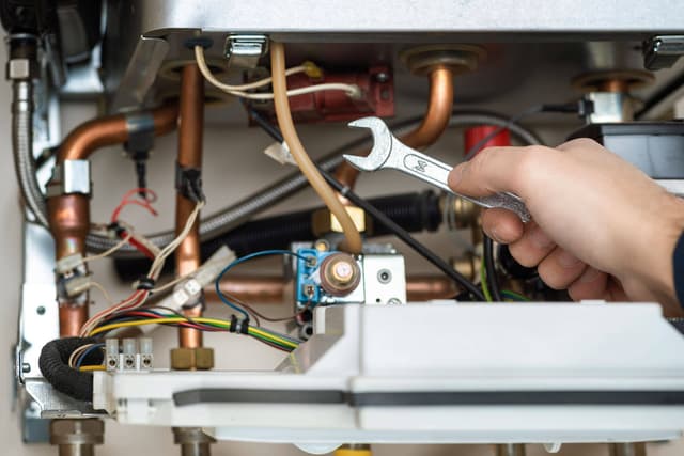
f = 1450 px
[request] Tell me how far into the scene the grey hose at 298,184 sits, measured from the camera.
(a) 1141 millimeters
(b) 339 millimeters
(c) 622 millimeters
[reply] a
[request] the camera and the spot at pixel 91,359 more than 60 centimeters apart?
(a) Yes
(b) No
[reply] a
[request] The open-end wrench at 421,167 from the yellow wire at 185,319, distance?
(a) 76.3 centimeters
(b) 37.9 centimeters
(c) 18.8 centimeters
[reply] c
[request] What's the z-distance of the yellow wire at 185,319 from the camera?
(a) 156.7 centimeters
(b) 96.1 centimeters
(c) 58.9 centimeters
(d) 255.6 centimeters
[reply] b
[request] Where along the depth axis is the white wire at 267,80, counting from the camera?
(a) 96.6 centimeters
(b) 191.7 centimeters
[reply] a
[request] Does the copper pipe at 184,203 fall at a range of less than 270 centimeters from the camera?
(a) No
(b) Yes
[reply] b
